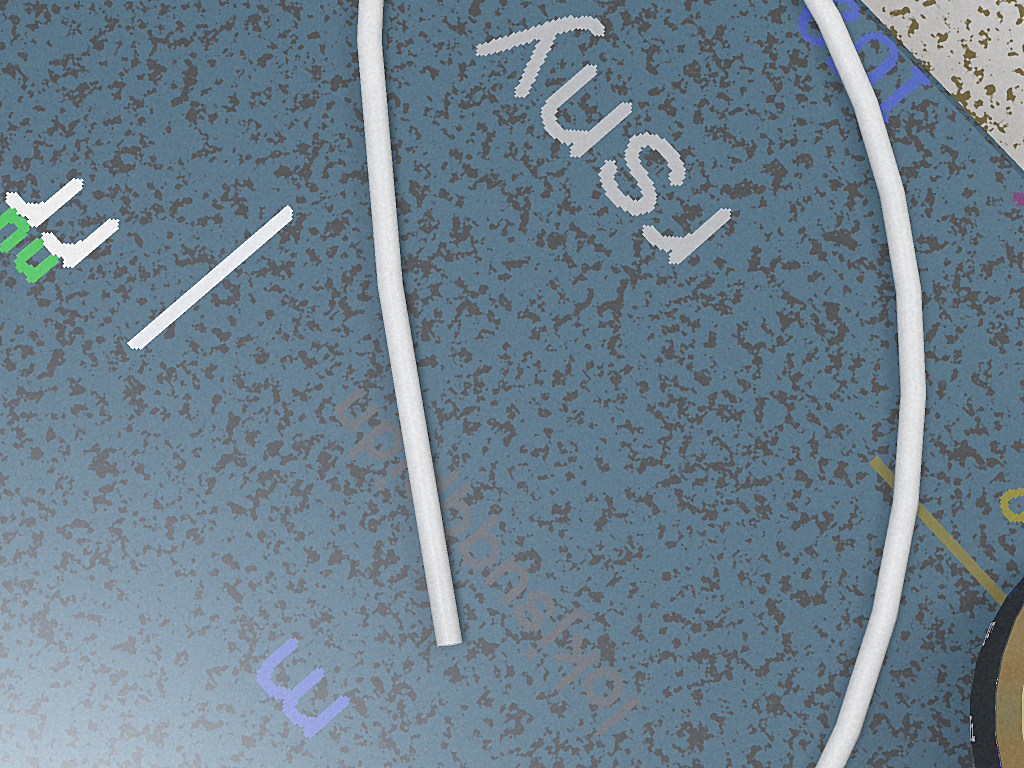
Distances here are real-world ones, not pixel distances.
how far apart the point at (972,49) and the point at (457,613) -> 1037 millimeters
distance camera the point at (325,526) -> 496 millimeters
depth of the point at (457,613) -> 491 millimeters
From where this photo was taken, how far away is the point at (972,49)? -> 1456 millimeters
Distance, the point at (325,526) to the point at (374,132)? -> 82 millimeters
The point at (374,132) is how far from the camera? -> 504 millimeters
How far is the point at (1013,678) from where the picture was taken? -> 458 millimeters
